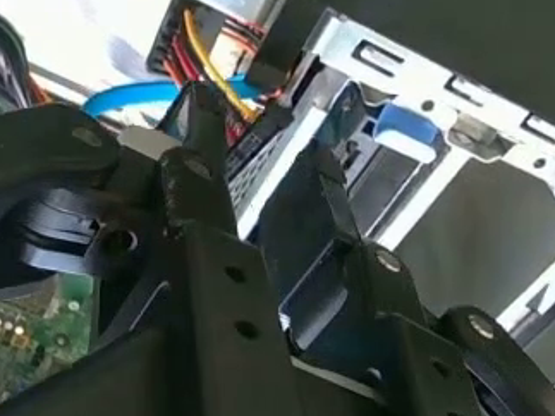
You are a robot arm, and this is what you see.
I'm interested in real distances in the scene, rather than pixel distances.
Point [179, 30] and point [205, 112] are 0.042 m apart.
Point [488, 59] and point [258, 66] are 0.052 m apart.
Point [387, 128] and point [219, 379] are 0.117 m apart.
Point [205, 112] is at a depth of 0.146 m.
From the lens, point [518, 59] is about 0.157 m away.
